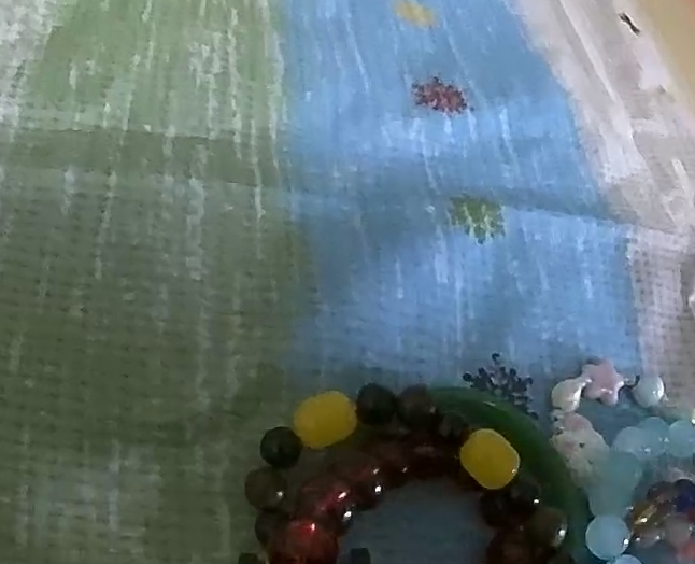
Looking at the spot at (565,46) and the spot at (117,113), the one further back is the spot at (565,46).
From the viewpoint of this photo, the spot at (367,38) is 24 cm away.
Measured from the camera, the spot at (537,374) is 18 cm away.
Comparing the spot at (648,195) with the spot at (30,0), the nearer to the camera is the spot at (30,0).
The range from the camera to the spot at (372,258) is 18 cm.
